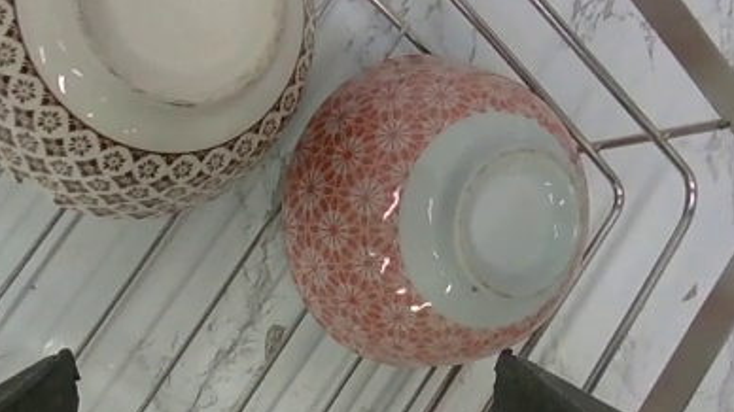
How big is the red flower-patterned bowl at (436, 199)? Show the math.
Physical size ≈ 10.4 cm
Edge pixels: (395, 363), (473, 69)
Size in pixels = sqrt((473 - 395)^2 + (363 - 69)^2) = 304 px
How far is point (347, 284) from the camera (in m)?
0.246
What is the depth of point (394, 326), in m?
0.246
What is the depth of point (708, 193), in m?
0.373
